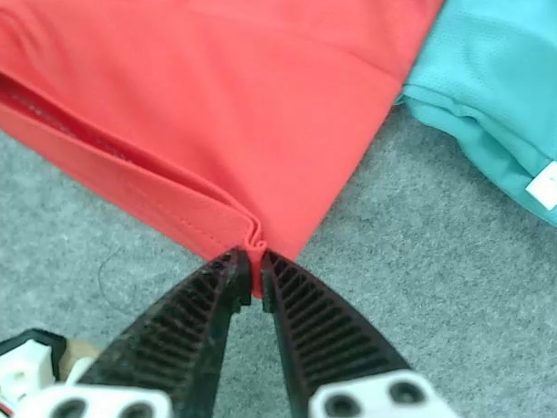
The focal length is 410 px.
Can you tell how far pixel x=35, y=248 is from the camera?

17 cm

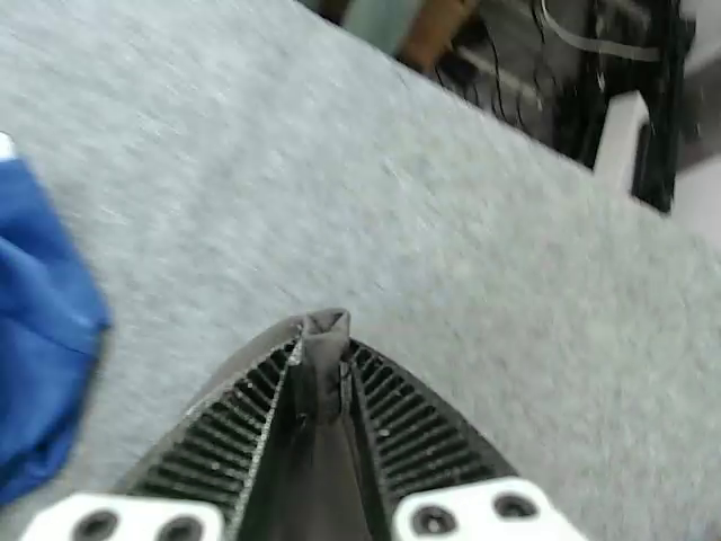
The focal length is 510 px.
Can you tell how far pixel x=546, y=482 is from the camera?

33 cm

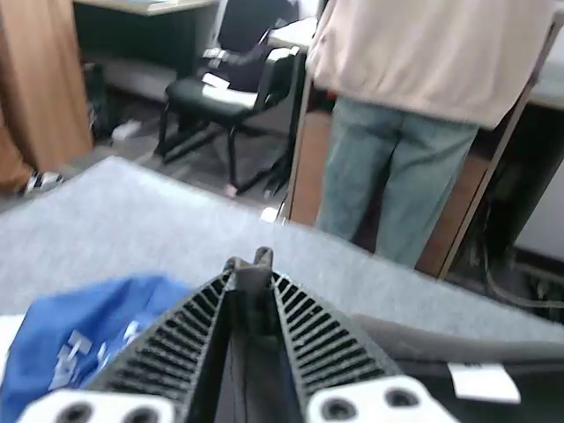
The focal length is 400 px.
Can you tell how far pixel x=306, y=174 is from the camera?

119 cm

